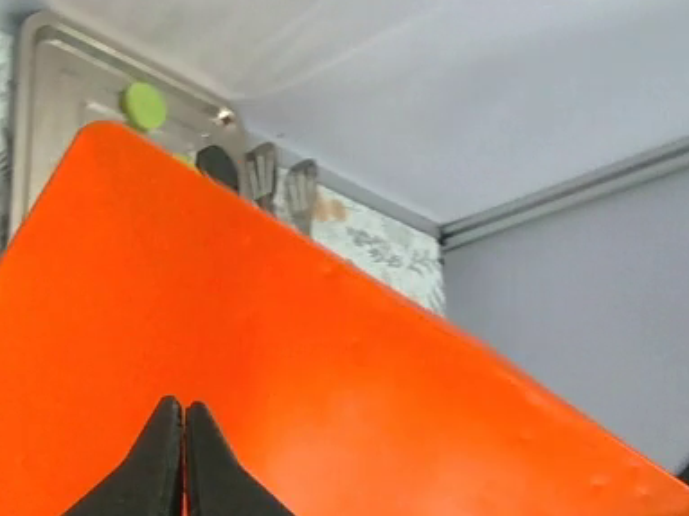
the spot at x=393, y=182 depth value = 988 millimetres
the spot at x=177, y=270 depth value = 302 millimetres
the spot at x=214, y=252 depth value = 305 millimetres
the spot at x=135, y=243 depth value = 300 millimetres
